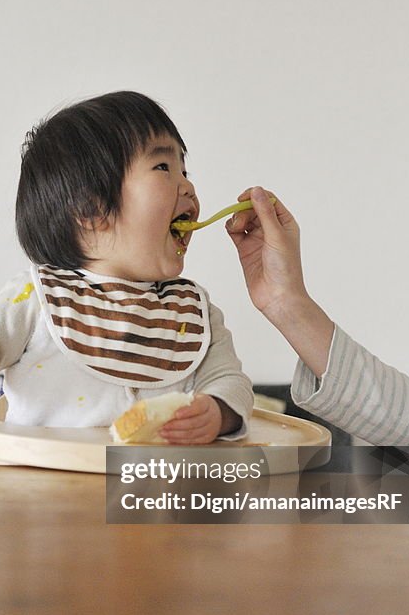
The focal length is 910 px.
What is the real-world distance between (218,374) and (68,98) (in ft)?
3.93

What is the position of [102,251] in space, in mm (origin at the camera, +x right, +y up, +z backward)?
(-140, 77, -1241)

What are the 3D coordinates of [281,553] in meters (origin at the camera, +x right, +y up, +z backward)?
(0.02, -0.05, -0.20)

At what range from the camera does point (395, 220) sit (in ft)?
7.09

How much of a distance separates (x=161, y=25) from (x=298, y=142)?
421 mm

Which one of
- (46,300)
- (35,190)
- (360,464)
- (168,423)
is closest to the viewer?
(360,464)

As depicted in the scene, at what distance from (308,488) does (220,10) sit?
194 centimetres

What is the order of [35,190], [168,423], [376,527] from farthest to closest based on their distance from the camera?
[35,190] > [168,423] > [376,527]

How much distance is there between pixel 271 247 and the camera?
0.92 m

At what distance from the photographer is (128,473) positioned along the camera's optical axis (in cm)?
30

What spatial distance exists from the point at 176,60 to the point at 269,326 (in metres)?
0.66

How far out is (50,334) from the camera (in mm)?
1069

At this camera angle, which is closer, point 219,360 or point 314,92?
point 219,360

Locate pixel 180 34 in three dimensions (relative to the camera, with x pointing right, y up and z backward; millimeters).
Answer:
(-56, 639, -2131)

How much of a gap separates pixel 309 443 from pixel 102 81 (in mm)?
1558

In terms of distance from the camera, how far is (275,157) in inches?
84.7

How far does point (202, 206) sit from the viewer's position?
2118 millimetres

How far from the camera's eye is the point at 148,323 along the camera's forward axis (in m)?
1.14

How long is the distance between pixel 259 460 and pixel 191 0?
1825 millimetres

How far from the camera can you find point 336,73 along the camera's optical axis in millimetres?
2147

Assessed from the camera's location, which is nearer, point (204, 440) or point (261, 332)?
point (204, 440)

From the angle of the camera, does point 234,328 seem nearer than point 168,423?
No

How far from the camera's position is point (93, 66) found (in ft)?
6.97
